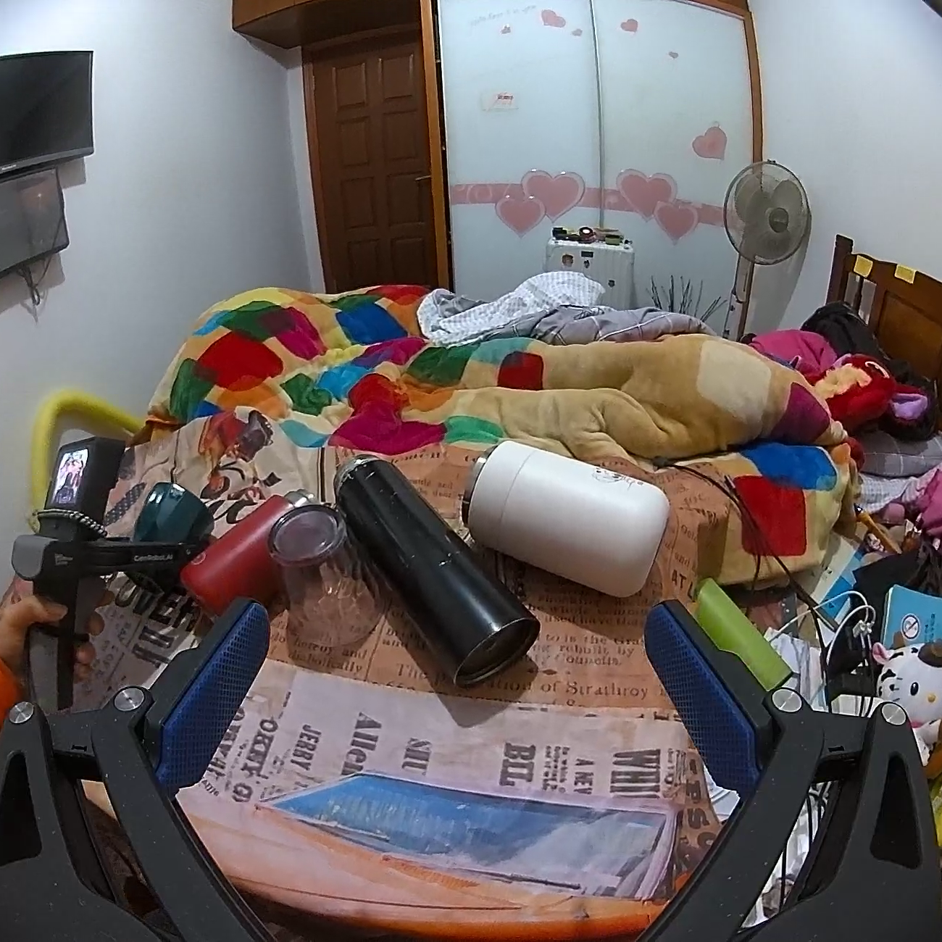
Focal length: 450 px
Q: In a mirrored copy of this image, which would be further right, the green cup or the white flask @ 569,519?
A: the green cup
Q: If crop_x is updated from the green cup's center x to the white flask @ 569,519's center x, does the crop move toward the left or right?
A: right
